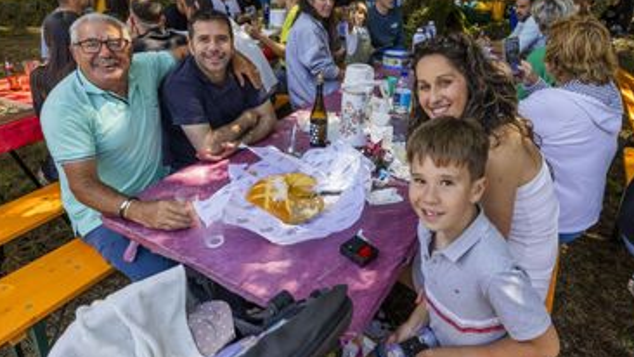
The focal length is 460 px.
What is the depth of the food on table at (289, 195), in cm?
196.4
